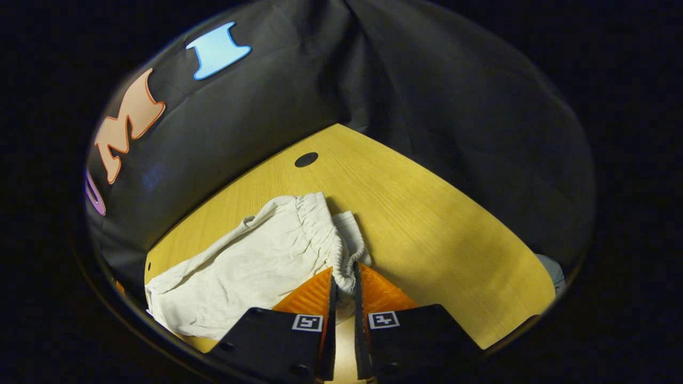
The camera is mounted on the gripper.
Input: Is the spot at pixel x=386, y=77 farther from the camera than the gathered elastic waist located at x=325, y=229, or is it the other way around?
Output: the spot at pixel x=386, y=77
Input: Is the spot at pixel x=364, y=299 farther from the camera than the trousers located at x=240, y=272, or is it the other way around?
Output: the trousers located at x=240, y=272
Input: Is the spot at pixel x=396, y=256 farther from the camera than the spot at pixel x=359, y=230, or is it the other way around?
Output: the spot at pixel x=359, y=230
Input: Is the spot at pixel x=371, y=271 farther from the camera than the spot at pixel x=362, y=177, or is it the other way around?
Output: the spot at pixel x=362, y=177
